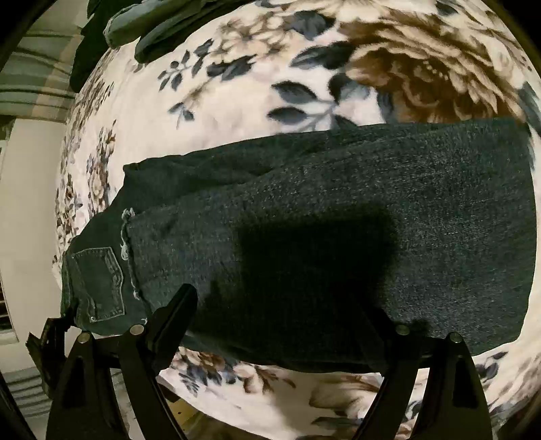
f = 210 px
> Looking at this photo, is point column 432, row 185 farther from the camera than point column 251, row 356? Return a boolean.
False
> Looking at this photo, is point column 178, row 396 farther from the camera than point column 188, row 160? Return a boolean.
True
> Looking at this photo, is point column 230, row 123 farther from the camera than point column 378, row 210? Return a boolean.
True
